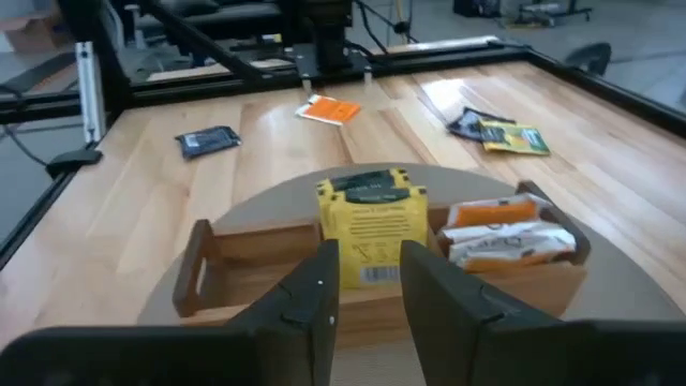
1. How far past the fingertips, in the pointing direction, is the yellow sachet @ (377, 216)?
11.8 centimetres.
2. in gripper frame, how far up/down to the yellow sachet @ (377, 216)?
Down 3.9 centimetres.
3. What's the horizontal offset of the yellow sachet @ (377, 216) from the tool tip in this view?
Right 1.4 centimetres.
